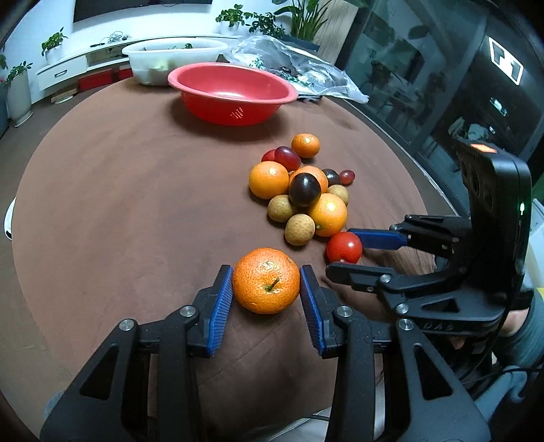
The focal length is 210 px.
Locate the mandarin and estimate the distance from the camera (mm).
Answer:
(265, 279), 103 mm

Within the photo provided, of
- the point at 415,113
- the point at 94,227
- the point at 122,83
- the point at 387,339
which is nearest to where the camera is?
the point at 387,339

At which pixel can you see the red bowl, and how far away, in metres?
(231, 91), 0.332 metres

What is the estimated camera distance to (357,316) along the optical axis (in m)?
0.07

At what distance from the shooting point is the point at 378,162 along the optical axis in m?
0.33

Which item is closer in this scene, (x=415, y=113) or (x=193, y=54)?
(x=193, y=54)

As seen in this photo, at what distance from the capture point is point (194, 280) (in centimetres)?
14.2

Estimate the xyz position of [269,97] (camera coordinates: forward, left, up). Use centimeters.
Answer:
(31.7, -0.6, 20.7)

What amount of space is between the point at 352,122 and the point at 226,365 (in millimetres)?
500

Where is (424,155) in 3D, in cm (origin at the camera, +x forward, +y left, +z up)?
(168.1, -168.4, 66.5)

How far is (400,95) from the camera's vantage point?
1.75m

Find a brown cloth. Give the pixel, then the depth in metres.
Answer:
[118,204], 0.158 metres

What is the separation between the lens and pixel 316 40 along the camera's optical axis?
171.9cm

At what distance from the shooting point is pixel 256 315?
138mm

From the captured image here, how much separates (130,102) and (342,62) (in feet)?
9.24

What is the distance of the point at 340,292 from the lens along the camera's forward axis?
0.16 meters

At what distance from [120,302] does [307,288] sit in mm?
127

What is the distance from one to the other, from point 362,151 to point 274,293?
1.089 feet

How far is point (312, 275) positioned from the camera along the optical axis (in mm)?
107

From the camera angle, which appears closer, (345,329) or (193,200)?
(345,329)
